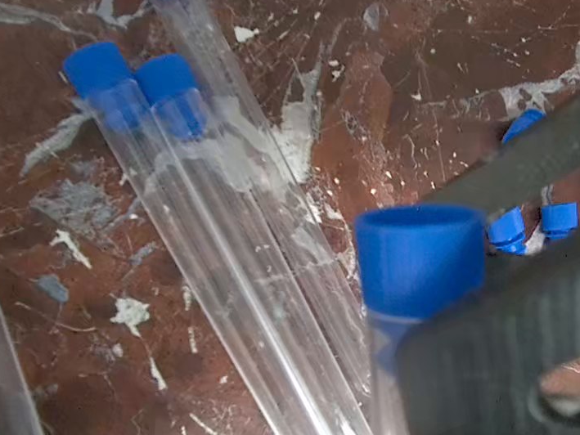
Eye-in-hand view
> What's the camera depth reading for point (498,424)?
55 millimetres
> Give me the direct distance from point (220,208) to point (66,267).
46 millimetres
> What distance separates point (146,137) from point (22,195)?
36 millimetres
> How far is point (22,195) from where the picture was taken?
181 millimetres
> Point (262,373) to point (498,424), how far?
138 millimetres
